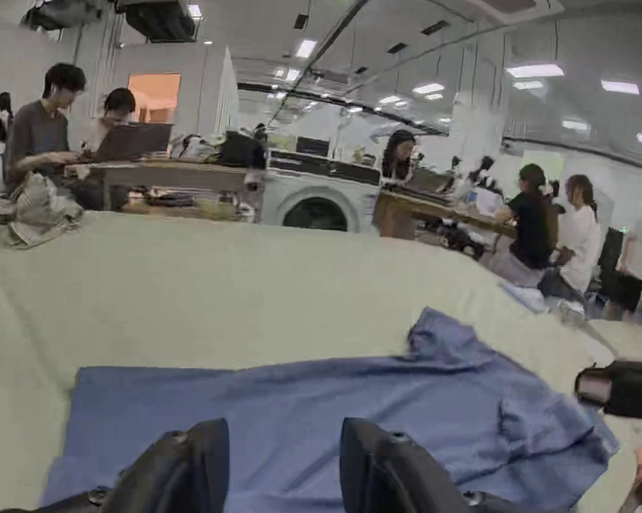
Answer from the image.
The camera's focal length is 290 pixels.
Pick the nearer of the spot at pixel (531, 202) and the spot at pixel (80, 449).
the spot at pixel (80, 449)
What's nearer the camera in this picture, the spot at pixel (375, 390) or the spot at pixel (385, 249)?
the spot at pixel (375, 390)
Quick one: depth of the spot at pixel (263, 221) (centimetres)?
around 142.8 centimeters
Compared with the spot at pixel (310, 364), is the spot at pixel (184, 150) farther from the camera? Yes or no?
yes
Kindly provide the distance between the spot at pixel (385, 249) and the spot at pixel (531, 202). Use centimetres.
around 112.8 centimeters
